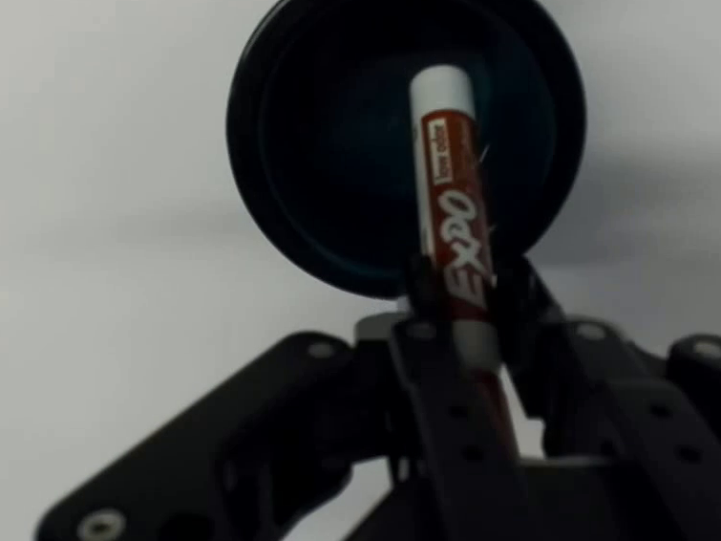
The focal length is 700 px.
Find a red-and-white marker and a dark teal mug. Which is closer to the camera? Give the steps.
Red-and-white marker: at (455, 233), depth ≈ 17.2 cm
Dark teal mug: at (399, 10), depth ≈ 21.1 cm
Compare the depths: 17.2 < 21.1
Closer: red-and-white marker
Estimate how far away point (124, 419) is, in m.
0.341
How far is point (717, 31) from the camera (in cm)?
28.0
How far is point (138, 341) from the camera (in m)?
0.327
